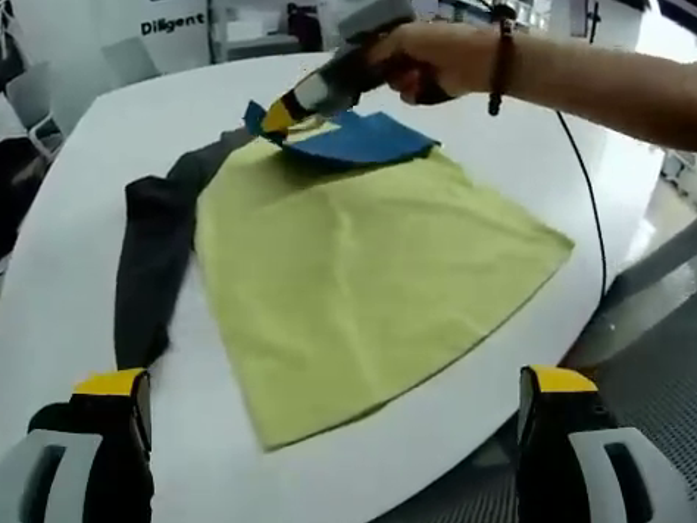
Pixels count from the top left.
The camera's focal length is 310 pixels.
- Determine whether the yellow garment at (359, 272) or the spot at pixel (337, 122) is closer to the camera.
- the yellow garment at (359, 272)
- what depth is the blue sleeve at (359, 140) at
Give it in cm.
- approx. 42.3 centimetres
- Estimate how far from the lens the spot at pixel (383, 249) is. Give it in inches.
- approx. 11.0 inches
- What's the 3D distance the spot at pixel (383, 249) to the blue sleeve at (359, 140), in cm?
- approx. 21.7 centimetres
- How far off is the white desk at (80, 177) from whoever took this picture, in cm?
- approx. 33.8 centimetres
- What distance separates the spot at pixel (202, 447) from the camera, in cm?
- approx. 15.1 centimetres
